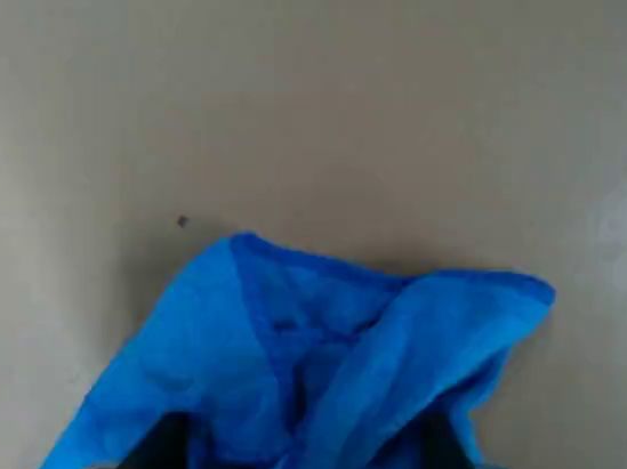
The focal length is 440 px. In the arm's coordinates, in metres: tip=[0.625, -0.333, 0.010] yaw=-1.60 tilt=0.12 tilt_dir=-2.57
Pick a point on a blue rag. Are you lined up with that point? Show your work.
Blue rag: at (302, 358)
Spot straight below the gripper: (307, 423)
Offset right in the image ≈ -0.002 m
Offset up in the image ≈ 0.031 m
Image right, in the arm's axes = (cos(yaw), sin(yaw)) = (cos(-1.60), sin(-1.60)) = (-0.029, -1.000)
Image up, in the arm's axes = (-sin(yaw), cos(yaw)) = (1.000, -0.029)
Move = offset right × image right + offset up × image up = -0.002 × (-0.029, -1.000) + 0.031 × (1.000, -0.029) = (0.031, 0.001) m
Target = tip + move = (0.625, -0.333) + (0.031, 0.001) = (0.656, -0.332) m
Length of the move = √(0.031² + 0.001²) = 0.031 m
Lined up (within 0.02 m)? 0.031 ≥ 0.02, so no
